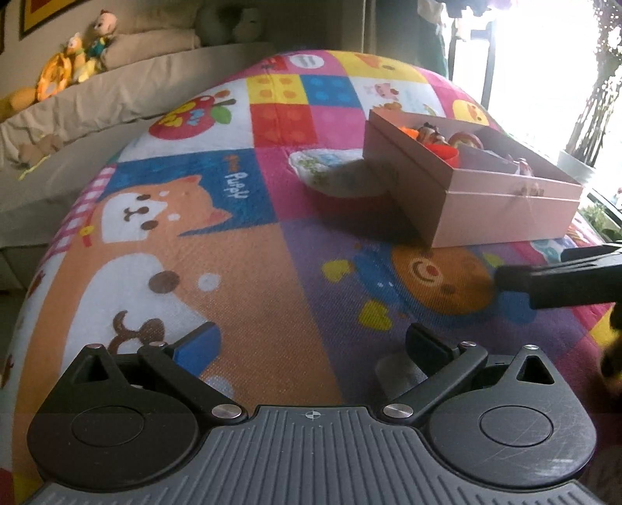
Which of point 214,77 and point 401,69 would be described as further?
point 214,77

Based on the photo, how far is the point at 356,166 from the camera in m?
0.343

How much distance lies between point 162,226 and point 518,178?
0.302 meters

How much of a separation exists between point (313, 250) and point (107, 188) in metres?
0.271

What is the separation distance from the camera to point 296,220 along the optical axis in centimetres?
24.4

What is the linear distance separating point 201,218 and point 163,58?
1.132 m

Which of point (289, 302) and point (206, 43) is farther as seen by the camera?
point (206, 43)

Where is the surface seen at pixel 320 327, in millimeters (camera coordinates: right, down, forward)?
(5, 40, 160)

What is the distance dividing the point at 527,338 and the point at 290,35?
4.474 feet

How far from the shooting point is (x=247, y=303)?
0.173 meters

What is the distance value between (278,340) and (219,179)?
0.220 metres

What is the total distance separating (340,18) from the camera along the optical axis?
71.8cm

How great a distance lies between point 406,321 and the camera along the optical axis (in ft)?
0.538

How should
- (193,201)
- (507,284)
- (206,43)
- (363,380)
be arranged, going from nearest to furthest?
(363,380)
(507,284)
(193,201)
(206,43)

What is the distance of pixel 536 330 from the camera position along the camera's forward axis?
152mm

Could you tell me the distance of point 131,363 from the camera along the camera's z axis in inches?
3.14

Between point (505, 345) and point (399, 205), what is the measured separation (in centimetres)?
16.5

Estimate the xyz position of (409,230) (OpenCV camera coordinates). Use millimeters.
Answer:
(83, -22, 237)

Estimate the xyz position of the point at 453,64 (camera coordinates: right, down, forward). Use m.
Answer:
(1.625, -2.214, 2.527)

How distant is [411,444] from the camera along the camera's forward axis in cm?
4.9

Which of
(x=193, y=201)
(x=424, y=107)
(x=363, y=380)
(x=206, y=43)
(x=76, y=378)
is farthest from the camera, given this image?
(x=206, y=43)

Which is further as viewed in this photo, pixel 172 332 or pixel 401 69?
pixel 401 69

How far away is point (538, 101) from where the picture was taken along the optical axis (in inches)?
65.49
